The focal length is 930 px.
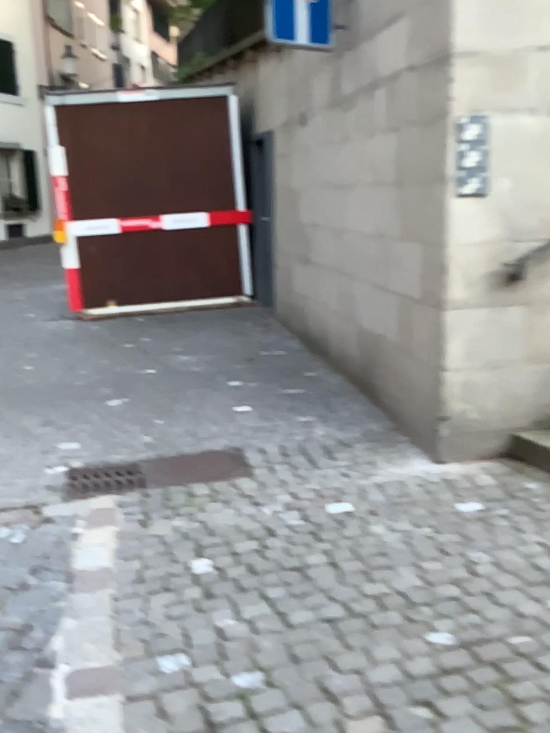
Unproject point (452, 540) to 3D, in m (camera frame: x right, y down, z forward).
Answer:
(0.69, 0.67, 3.56)

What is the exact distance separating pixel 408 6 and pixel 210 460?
2.52m

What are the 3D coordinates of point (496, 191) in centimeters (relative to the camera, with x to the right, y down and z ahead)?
(104, -82, 437)

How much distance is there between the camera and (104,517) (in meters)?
4.13

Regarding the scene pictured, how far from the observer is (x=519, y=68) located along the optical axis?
428 centimetres

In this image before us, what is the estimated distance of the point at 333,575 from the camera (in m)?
3.33

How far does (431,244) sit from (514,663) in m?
2.33

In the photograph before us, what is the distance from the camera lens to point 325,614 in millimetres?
3007

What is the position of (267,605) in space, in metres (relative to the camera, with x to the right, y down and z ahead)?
(-0.03, 0.81, 3.11)

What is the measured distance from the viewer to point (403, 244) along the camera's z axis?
479cm

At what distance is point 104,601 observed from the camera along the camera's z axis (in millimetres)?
3244

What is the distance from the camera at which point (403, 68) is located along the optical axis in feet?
15.6

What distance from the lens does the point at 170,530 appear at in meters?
3.90

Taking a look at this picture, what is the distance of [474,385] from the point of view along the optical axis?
14.7ft
